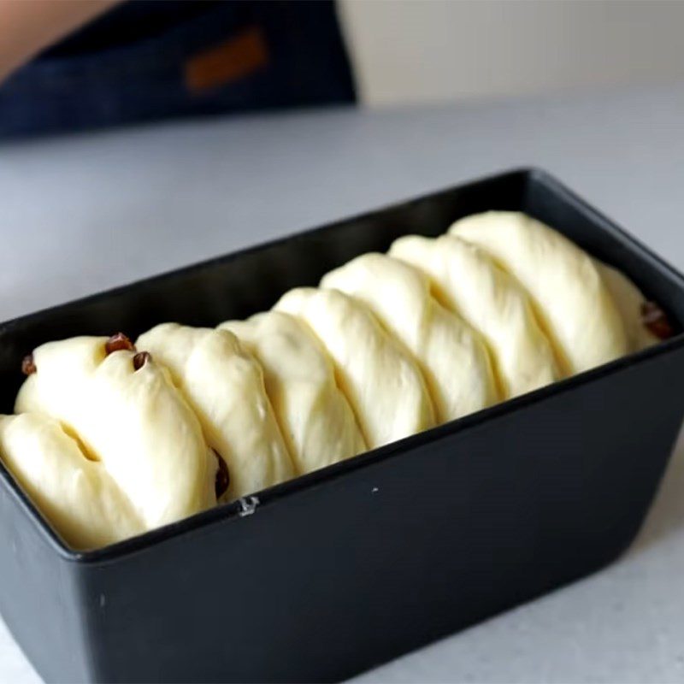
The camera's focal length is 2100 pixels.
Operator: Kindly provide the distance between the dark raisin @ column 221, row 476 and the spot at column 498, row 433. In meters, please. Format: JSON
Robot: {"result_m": 0.085}
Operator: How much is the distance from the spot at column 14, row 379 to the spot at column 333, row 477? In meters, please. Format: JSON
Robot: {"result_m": 0.130}
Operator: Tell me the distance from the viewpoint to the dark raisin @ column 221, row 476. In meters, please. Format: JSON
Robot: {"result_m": 0.629}
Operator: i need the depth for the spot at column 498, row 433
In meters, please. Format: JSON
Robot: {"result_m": 0.637}
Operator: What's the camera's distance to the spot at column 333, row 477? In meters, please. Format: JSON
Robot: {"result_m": 0.607}
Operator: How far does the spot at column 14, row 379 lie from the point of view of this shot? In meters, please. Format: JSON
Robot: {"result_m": 0.680}
